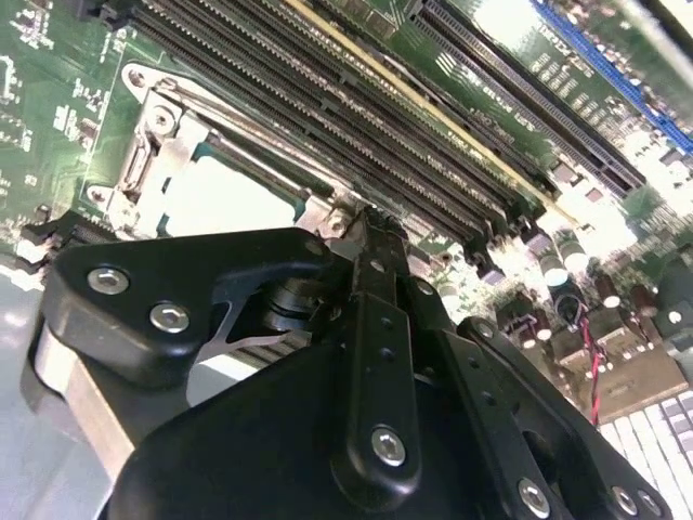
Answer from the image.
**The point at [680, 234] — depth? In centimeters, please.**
Roughly 15.3 cm.

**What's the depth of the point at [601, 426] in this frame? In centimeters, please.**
Roughly 17.0 cm.

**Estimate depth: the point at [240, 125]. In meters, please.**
Roughly 0.141 m.

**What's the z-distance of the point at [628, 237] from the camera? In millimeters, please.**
Roughly 156 mm.

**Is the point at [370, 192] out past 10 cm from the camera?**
Yes.

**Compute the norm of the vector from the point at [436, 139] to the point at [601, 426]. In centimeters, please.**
Roughly 13.3 cm.

